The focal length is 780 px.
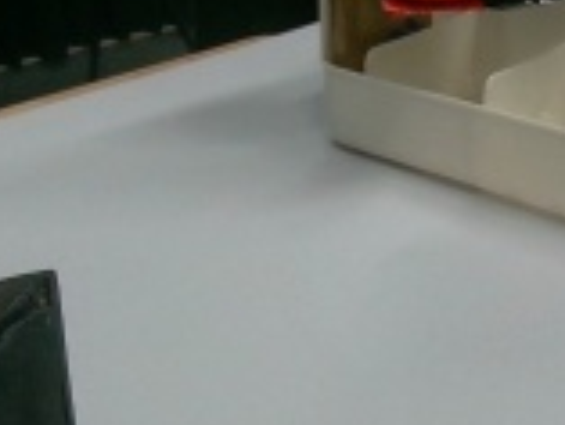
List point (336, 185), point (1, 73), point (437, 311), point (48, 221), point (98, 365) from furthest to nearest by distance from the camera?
point (1, 73) → point (336, 185) → point (48, 221) → point (437, 311) → point (98, 365)

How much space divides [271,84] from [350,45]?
0.131 m

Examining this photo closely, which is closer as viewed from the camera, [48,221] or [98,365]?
[98,365]

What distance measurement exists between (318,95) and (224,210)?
0.588ft

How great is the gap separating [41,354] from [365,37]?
1.279ft

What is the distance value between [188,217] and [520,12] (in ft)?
0.829

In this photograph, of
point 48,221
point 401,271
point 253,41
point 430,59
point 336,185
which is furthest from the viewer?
point 253,41

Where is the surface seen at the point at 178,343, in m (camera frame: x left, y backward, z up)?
(0.040, -0.309, -0.052)

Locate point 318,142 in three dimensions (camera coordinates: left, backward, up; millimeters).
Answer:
(-23, -481, 42)

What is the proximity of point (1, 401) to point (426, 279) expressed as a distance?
0.945ft

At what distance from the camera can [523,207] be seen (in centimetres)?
41.1

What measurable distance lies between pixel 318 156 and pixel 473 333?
18.0 cm

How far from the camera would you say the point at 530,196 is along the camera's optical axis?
39.7 centimetres

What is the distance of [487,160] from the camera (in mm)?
404

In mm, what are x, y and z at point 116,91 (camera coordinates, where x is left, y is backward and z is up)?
(110, -551, 80)

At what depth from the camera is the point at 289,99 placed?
54.6cm

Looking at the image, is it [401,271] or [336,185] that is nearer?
[401,271]

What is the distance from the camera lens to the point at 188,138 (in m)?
0.485

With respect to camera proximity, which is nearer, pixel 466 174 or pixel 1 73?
pixel 466 174

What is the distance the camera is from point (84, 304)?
0.332 metres

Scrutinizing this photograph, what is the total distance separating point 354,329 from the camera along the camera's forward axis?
316 millimetres

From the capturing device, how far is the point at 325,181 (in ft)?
1.427

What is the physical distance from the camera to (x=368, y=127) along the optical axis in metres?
0.445
